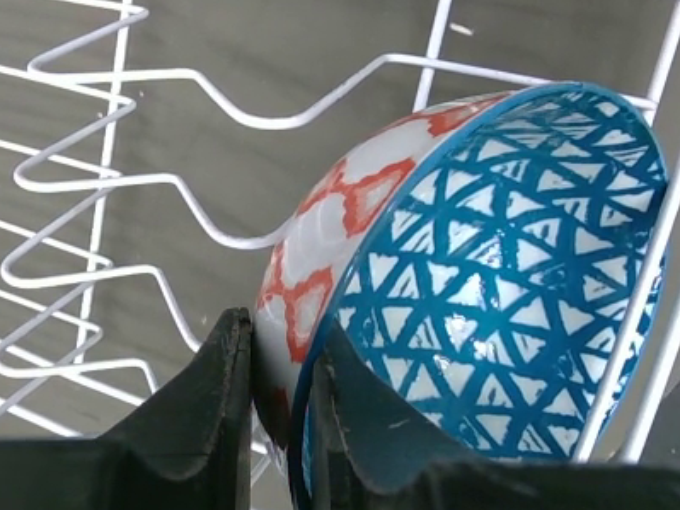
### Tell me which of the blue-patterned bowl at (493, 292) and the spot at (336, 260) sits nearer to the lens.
spot at (336, 260)

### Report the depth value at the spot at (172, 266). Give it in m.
0.258

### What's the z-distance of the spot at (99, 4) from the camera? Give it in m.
0.247

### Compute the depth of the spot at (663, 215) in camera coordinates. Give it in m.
0.166

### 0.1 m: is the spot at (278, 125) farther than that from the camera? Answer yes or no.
yes

